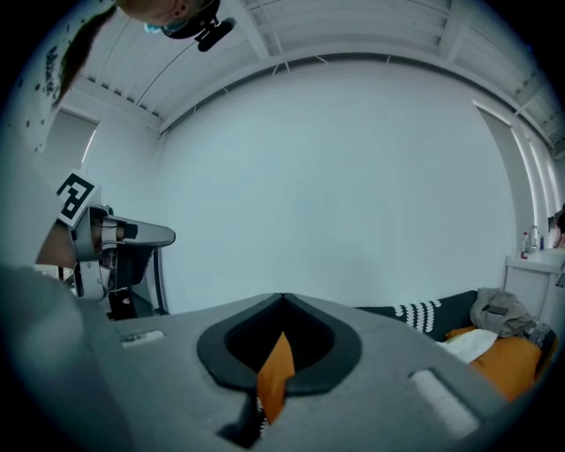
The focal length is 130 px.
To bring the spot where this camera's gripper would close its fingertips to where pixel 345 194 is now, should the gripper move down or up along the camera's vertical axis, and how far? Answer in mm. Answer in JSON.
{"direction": "up", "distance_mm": 225}

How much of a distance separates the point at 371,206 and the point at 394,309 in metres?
0.55

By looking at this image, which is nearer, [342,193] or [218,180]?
[342,193]

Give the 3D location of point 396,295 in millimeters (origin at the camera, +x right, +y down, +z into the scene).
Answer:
(596, 362, 530)

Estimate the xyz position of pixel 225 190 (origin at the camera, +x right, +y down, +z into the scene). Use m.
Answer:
(-0.429, -0.270, 0.920)

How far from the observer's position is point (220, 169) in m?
0.96

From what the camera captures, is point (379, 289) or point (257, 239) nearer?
point (379, 289)

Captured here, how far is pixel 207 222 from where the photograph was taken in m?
0.95

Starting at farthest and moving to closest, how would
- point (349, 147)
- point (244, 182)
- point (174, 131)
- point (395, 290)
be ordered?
point (174, 131), point (244, 182), point (349, 147), point (395, 290)

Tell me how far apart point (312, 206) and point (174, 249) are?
1.33 m

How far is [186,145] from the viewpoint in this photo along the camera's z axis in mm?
1187

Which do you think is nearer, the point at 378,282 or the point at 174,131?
the point at 378,282

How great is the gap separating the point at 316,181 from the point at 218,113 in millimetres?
1335

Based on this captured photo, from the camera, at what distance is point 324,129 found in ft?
2.39

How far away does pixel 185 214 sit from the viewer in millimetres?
1052

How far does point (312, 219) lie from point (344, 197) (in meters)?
0.21

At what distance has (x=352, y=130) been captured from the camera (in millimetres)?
669

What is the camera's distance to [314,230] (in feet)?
2.32

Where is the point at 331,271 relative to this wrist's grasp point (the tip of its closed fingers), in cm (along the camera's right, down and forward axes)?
(25.9, 18.3, 55.3)

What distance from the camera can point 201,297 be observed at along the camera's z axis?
3.046 ft

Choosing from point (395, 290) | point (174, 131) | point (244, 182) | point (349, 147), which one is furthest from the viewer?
point (174, 131)

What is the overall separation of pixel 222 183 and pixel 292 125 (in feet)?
2.16

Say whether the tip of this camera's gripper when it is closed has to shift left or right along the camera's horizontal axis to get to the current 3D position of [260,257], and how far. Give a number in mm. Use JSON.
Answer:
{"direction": "left", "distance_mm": 131}

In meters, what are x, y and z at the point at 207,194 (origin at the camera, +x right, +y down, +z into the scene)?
(-0.623, -0.261, 0.981)

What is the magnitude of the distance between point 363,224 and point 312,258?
0.32m

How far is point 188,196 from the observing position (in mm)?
1063

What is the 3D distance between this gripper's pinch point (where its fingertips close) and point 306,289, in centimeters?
66.6
